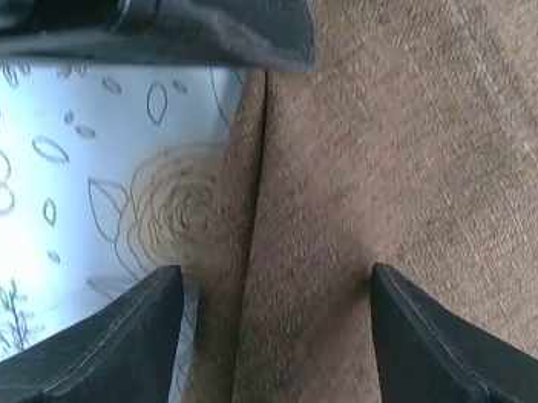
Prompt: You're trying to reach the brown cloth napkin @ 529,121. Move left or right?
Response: right

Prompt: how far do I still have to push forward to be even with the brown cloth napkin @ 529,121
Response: 1.4 inches

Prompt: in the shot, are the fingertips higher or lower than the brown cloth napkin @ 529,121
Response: lower

